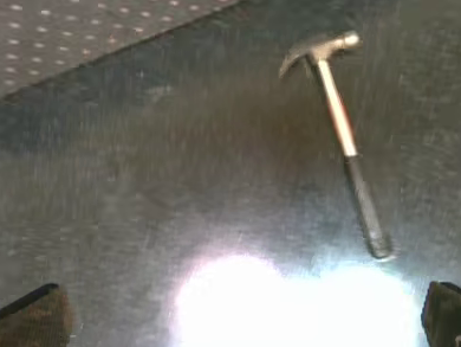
how far do the fingers have to go forward to get to the hammer at <346, 142>
In cm, please. Leave out the unit.

21.7

Are you pointing at the hammer at <346, 142> closely enough that the miss is under 4 cm? Return a boolean.

false

